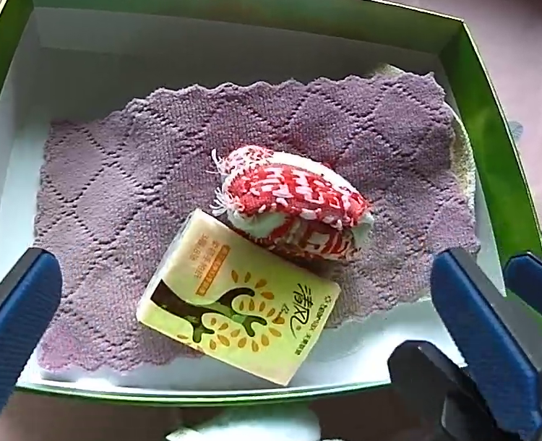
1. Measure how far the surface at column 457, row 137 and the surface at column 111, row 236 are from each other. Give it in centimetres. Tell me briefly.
About 20.0 cm.
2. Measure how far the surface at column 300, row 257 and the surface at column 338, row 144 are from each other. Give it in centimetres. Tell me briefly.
About 6.5 cm.
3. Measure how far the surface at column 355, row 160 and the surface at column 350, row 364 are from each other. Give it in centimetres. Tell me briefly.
About 10.8 cm.
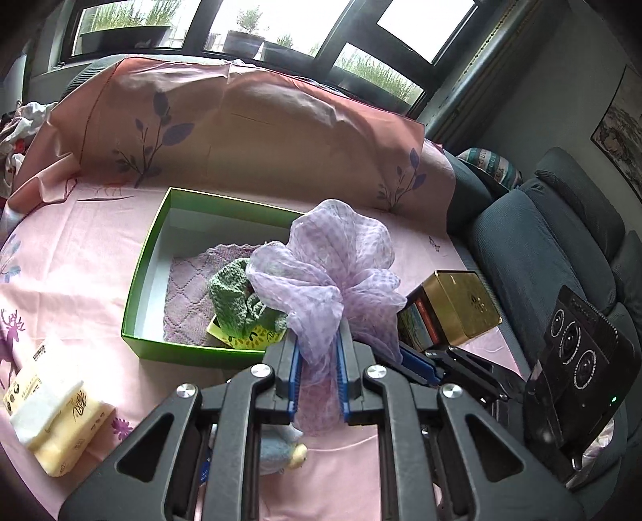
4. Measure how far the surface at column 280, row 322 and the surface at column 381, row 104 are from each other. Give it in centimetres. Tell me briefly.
About 141.4 cm.
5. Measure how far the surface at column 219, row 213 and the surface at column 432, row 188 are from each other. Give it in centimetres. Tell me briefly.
About 59.8 cm.
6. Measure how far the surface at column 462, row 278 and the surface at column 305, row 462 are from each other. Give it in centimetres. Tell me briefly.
About 29.9 cm.
